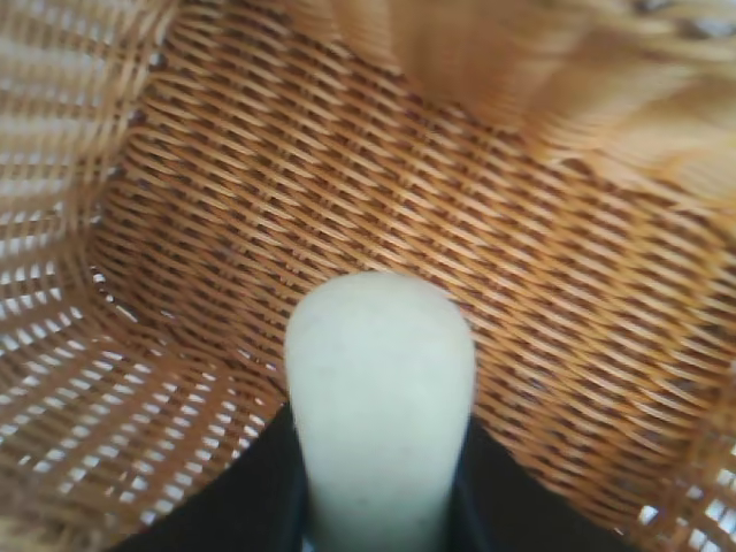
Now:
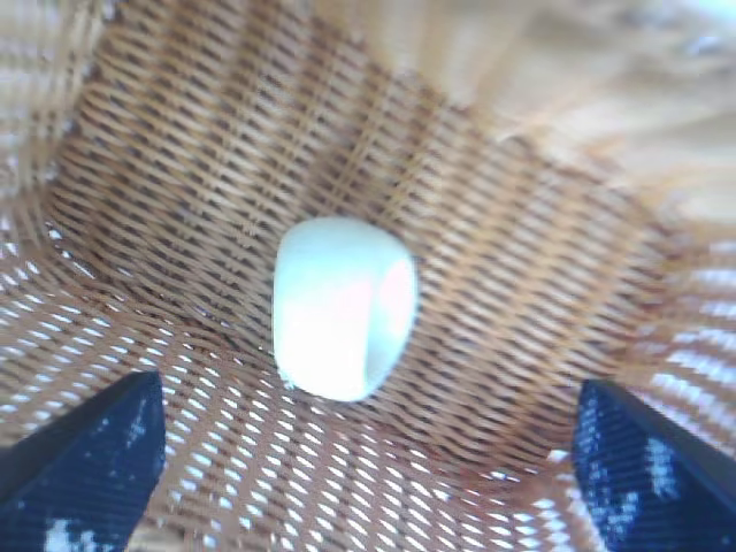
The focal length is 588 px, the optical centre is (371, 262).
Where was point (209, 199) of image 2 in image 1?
[252, 237]
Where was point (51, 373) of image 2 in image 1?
[90, 425]
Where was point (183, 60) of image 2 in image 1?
[225, 101]
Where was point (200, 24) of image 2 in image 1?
[242, 66]
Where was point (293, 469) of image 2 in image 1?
hidden
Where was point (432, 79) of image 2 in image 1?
[479, 103]
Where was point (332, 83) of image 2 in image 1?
[375, 114]
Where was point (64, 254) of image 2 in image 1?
[108, 298]
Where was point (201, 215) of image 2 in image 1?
[244, 253]
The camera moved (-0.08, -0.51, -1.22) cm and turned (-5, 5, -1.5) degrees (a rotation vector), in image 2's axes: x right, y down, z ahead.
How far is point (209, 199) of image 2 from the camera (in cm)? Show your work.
Same point in image 1: (252, 237)
Lens distortion: small
Corrected for the turn = (252, 237) rotated by (5, -5, 1.5) degrees = (198, 180)
Shift in y = 180 - 199 = -19 px
Pixels from centre = 180 - 262 = -82 px
Depth = (focal length · move down - pixels from centre · move ahead) / shift = (588 · (-0.51) - (-82) · (-1.22)) / (-19) = (-299.88 - 100.04) / (-19) = -399.92 / (-19) = 21.0 cm
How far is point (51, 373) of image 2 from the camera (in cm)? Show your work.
Same point in image 1: (90, 425)
Lens distortion: small
Corrected for the turn = (90, 425) rotated by (5, -5, 1.5) degrees = (27, 369)
Shift in x = 27 - 51 = -24 px
Pixels from centre = 27 - 371 = -344 px
Depth = (focal length · move right - pixels from centre · move ahead) / shift = (588 · (-0.08) - (-344) · (-1.22)) / (-24) = (-47.04 - 419.68) / (-24) = -466.72 / (-24) = 19.4 cm
